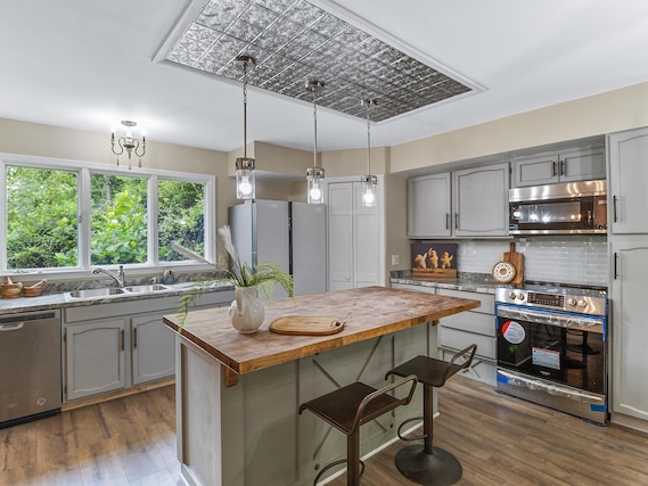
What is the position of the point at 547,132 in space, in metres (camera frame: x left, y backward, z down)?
(-1.86, -2.98, -0.92)

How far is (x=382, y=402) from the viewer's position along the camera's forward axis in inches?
64.7

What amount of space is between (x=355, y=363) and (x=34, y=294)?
9.41 ft

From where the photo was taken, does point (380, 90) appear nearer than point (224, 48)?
No

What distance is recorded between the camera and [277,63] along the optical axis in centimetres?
216

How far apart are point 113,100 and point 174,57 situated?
3.15ft

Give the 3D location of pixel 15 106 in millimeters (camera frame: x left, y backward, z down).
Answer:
(2492, -2751, -1103)

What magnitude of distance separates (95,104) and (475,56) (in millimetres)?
2796

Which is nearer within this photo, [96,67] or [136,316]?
[96,67]

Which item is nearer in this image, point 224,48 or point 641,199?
point 224,48

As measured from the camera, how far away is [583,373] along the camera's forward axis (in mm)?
2753

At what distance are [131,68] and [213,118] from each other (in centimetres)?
96

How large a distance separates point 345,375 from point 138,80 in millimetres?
2370

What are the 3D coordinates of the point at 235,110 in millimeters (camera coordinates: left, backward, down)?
(754, -2939, -1119)

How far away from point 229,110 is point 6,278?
2.45 meters

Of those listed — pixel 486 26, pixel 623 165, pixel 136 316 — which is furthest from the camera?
pixel 136 316

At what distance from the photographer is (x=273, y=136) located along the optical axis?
12.1 feet

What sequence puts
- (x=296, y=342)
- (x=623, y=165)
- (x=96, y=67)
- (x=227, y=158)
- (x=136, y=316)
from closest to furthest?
(x=296, y=342) < (x=96, y=67) < (x=623, y=165) < (x=136, y=316) < (x=227, y=158)

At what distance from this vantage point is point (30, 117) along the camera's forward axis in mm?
3014

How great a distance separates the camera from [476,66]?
2.26m

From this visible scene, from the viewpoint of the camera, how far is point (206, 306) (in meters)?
3.65

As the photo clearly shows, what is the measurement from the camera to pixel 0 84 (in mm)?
2376

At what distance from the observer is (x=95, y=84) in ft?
7.86
